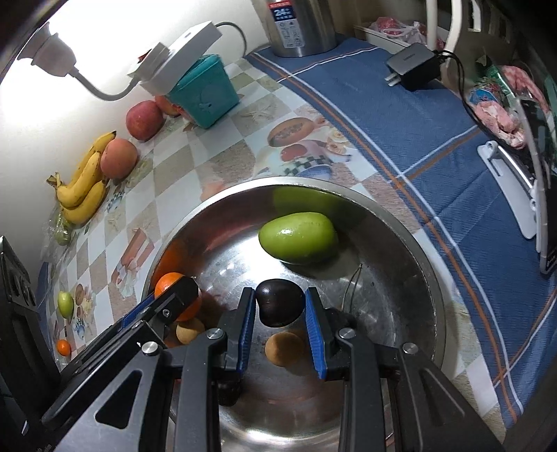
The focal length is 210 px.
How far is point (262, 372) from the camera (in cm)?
14.6
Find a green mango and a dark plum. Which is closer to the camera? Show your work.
Green mango: pixel (298, 237), depth ≈ 13.9 cm
Dark plum: pixel (279, 303), depth ≈ 11.3 cm
Comparison: 11.3 < 13.9
Closer to the camera: dark plum
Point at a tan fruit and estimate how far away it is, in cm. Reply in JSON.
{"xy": [284, 348], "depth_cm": 12.9}
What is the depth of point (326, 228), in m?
0.140
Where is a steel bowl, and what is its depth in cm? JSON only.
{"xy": [383, 249], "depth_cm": 13.7}
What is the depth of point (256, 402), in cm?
13.8
